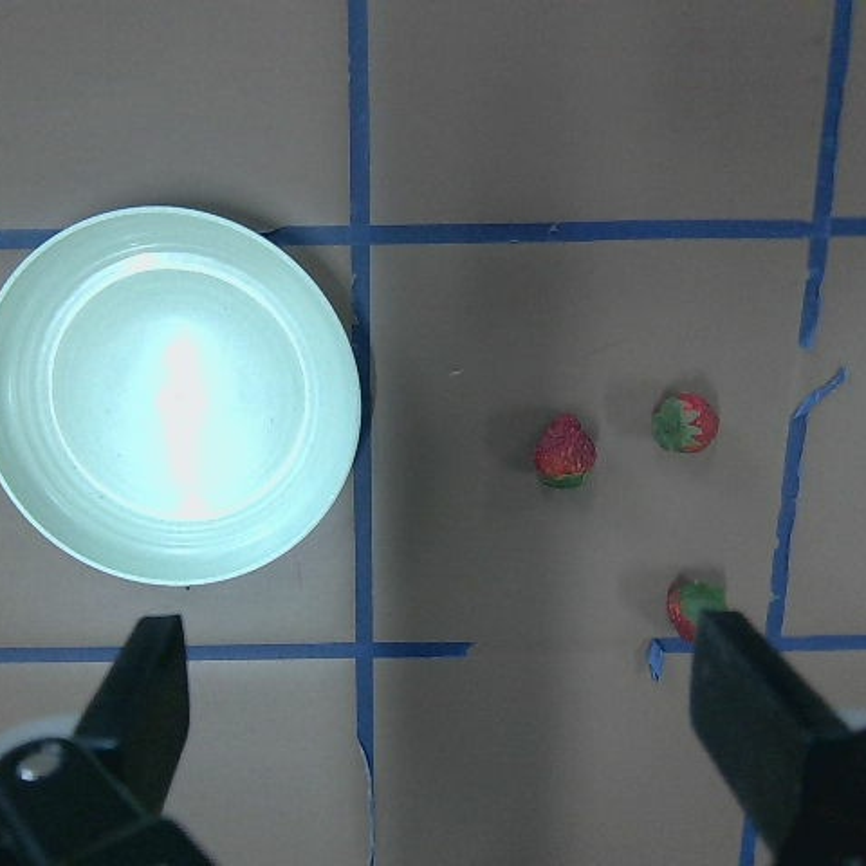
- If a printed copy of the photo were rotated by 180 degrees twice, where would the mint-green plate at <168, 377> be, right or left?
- left
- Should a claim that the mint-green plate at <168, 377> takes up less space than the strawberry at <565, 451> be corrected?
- yes
